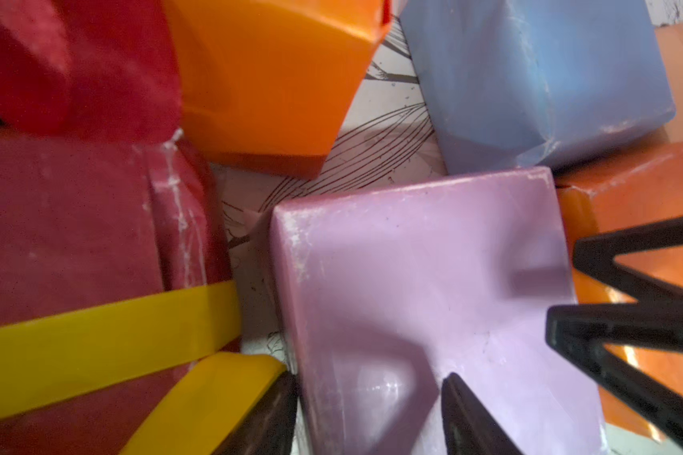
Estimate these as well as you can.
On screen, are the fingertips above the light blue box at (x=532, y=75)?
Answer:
No.
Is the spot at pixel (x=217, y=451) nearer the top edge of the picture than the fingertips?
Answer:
No.
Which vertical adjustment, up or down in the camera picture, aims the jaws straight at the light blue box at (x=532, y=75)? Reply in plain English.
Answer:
It has to go up to point at the light blue box at (x=532, y=75).
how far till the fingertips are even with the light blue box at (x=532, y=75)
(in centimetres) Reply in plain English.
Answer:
About 8.9 cm.
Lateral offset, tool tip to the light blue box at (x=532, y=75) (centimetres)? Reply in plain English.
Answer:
About 7.9 cm to the right.
